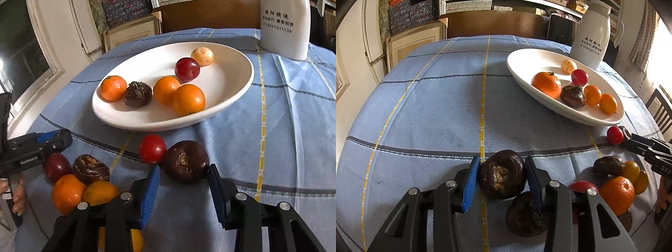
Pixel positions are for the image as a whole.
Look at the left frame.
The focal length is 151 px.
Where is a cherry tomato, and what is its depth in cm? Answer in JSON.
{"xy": [152, 148], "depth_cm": 13.7}
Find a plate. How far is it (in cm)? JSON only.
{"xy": [232, 100], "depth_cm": 14.2}
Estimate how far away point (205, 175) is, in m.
0.126
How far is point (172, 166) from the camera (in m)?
0.126
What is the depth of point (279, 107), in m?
0.173
